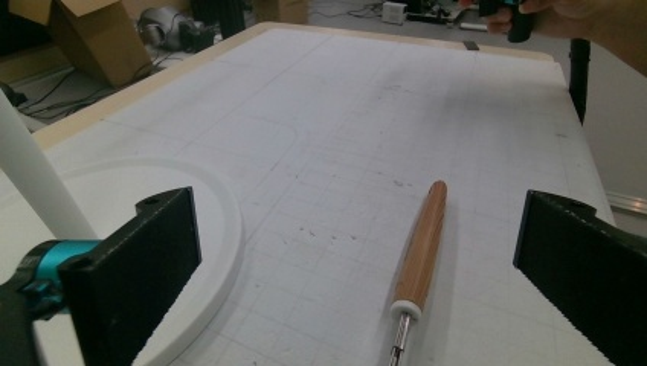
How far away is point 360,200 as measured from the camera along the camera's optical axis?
27.0 centimetres

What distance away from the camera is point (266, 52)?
21.67 inches

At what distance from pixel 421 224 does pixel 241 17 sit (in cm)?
143.6

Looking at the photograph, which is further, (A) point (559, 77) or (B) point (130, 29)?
(B) point (130, 29)

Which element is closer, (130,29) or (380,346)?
(380,346)

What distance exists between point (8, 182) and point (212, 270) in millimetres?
229

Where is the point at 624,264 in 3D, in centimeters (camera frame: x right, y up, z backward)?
(5.5, -1.5, -6.0)

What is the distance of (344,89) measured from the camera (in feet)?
1.435

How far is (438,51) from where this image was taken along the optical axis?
556 millimetres

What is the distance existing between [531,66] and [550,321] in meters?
0.443

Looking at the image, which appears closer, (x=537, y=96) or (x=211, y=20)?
(x=537, y=96)

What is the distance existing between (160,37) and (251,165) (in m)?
2.405

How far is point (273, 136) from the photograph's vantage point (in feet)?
1.138

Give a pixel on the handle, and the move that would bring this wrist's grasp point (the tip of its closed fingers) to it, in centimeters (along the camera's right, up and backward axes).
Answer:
[421,246], offset (5.1, -3.2, -9.2)

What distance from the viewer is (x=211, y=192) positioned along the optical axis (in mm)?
262

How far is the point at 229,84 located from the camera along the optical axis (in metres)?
0.452

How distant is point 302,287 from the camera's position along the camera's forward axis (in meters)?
0.207

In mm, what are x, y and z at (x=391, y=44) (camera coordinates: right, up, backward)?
(119, 243, -580)
